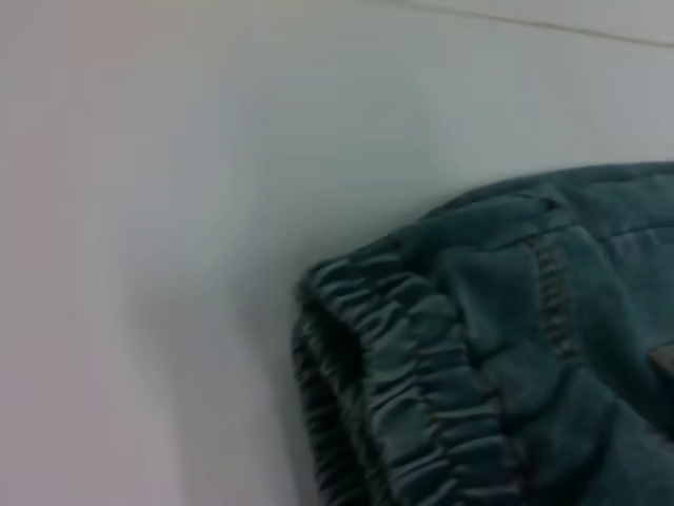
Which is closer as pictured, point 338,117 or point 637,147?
point 338,117

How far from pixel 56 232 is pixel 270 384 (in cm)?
8.5

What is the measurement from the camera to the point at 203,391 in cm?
20.2

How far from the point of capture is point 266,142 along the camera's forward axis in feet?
0.87

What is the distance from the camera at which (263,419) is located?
20.5cm

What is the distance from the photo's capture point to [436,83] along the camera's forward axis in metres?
0.33

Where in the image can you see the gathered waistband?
[420, 370]

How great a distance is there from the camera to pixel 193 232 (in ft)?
0.75

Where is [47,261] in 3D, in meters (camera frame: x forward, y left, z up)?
(0.204, 0.089, -0.002)

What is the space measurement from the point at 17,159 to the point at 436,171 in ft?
0.56

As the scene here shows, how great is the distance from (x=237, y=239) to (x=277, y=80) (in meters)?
0.09

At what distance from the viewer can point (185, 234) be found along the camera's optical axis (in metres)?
0.23

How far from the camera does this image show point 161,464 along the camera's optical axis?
0.19m

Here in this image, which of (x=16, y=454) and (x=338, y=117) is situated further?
(x=338, y=117)

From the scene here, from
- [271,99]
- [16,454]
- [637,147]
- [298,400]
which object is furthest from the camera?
[637,147]

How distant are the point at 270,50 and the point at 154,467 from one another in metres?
0.19

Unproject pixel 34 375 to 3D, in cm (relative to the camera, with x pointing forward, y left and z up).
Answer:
(18.6, 8.5, -3.4)

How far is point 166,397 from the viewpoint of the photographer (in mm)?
197
